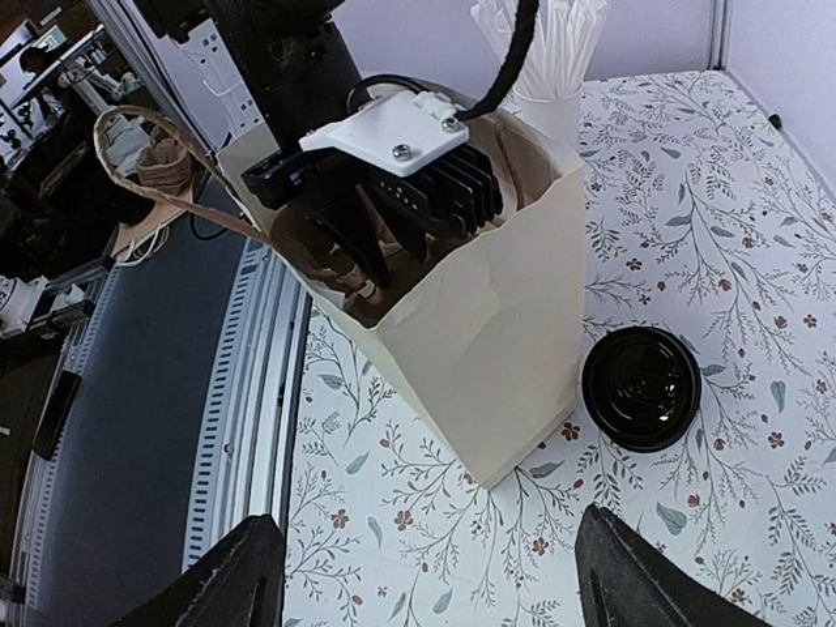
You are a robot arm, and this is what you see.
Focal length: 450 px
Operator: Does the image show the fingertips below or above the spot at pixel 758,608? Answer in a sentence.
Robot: In the image, the fingertips are above the spot at pixel 758,608.
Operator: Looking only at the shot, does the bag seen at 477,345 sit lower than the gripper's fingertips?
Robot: No.
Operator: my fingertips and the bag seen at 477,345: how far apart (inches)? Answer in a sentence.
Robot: From the end effector fingertips to the bag seen at 477,345 it is 4.9 in.
